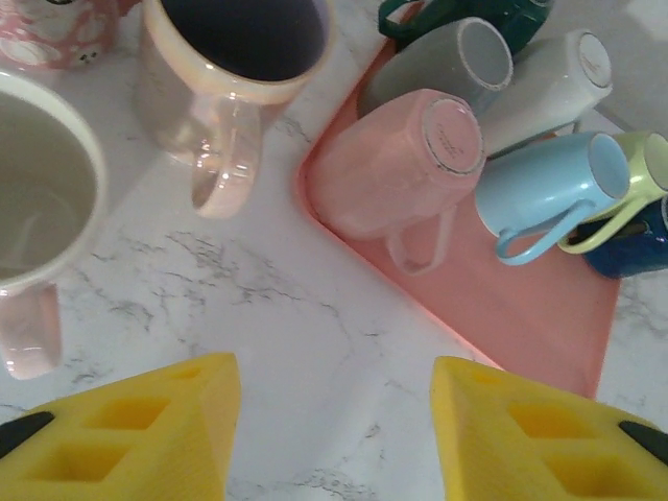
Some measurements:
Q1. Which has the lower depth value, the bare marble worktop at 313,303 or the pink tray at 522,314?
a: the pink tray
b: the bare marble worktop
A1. b

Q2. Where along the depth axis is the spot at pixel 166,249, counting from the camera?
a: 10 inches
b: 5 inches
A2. a

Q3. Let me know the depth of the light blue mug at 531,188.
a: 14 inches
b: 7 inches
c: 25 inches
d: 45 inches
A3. a

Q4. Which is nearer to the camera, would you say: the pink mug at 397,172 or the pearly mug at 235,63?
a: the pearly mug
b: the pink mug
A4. b

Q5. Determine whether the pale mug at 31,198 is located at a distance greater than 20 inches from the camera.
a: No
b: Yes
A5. a

